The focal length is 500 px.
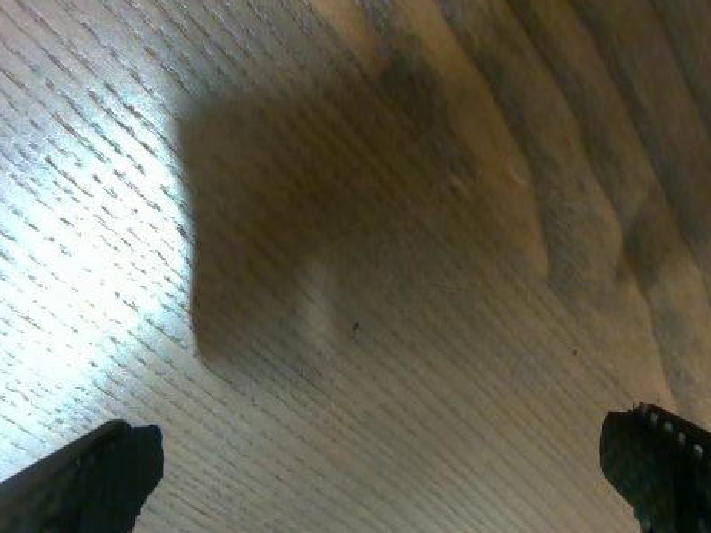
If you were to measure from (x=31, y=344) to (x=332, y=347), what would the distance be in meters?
0.068

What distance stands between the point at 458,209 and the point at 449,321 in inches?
1.11

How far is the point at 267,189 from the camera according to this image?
10.3 centimetres

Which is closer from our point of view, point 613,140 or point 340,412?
point 613,140

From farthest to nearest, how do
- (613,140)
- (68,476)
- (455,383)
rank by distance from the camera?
(455,383) > (613,140) > (68,476)

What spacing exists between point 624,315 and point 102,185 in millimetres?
123

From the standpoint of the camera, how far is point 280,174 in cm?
10.2

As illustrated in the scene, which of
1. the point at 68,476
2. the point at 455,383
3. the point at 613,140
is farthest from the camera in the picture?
the point at 455,383

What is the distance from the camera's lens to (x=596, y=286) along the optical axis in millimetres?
117

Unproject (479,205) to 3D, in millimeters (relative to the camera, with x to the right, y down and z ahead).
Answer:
(27, -13, 107)

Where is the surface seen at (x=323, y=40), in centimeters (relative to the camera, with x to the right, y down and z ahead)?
(-0.6, -4.2, 9.2)

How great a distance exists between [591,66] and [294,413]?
0.343 feet

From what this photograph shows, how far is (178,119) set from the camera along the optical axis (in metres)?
0.097

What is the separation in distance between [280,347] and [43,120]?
6.7 cm

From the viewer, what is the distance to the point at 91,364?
11.9 cm

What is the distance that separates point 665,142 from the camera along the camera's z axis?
0.103m

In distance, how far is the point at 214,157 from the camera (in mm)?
100

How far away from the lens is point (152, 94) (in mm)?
94

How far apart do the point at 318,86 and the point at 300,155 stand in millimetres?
14

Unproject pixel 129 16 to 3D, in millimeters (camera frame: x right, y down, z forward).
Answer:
(-40, -44, 89)

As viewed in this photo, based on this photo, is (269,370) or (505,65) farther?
(269,370)

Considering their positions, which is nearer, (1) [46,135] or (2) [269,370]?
(1) [46,135]

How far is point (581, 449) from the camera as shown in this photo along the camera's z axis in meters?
0.140
